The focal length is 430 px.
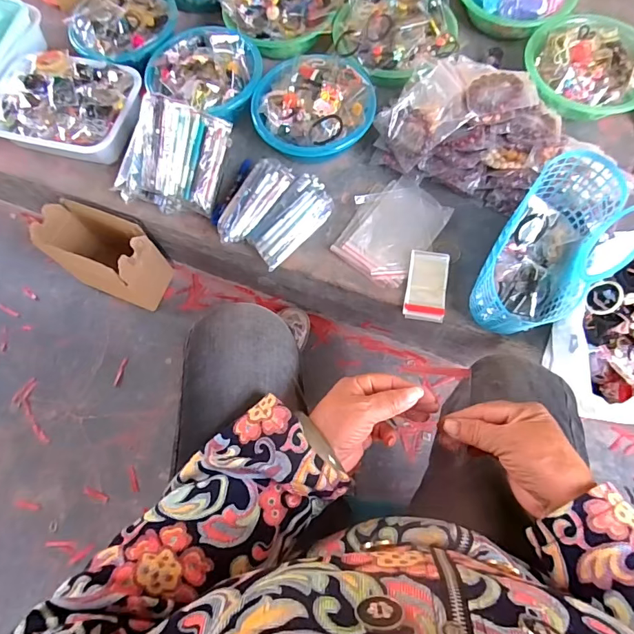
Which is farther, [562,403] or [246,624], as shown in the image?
[562,403]

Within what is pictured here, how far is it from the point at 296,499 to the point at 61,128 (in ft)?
2.689

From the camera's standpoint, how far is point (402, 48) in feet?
2.712

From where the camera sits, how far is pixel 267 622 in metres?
0.211

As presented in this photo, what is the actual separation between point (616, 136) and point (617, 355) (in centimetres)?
49.4

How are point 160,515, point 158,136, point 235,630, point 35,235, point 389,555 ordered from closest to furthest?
point 235,630, point 389,555, point 160,515, point 158,136, point 35,235

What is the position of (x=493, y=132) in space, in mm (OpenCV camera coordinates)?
(302, -316, 737)

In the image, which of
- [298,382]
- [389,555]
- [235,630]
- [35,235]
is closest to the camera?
[235,630]

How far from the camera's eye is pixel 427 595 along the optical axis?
228 millimetres

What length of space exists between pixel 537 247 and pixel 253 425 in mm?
531

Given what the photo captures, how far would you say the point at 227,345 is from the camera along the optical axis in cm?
40.4

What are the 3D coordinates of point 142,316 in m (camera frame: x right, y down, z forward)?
(-0.381, -0.001, 0.940)

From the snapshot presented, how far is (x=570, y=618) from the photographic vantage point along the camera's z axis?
0.220m

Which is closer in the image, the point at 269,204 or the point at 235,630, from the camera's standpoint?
the point at 235,630

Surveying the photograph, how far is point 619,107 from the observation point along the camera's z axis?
0.806 meters

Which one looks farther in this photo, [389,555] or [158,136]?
[158,136]

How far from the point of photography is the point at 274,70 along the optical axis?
82.9 cm

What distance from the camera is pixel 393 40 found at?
0.824 meters

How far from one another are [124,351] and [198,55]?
0.617 meters

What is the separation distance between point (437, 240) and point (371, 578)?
628mm

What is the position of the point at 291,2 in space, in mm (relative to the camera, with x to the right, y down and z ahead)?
(-50, -628, 857)

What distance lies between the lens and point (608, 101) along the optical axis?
826mm

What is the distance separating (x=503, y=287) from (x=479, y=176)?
9.00 inches
